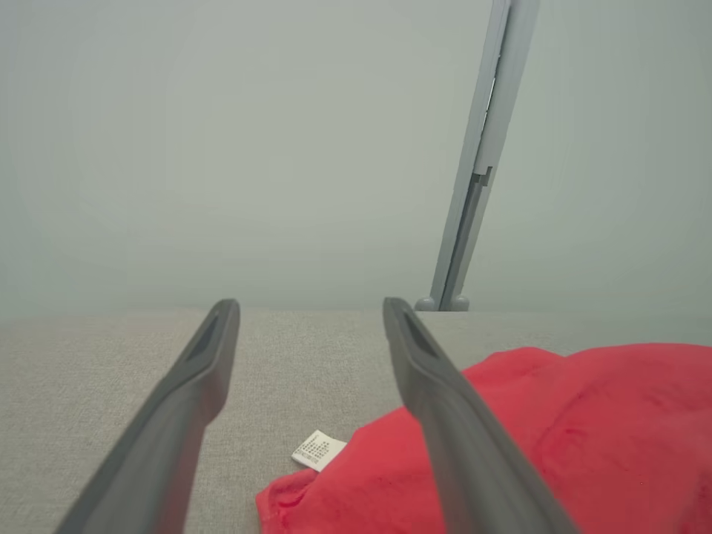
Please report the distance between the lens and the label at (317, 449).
9.3 in

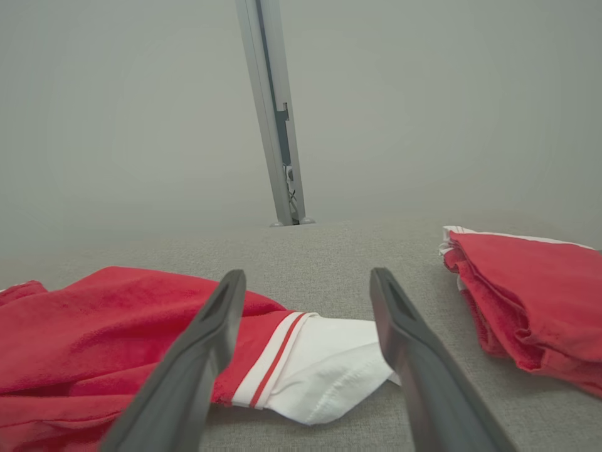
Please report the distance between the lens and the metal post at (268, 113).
26.4 in

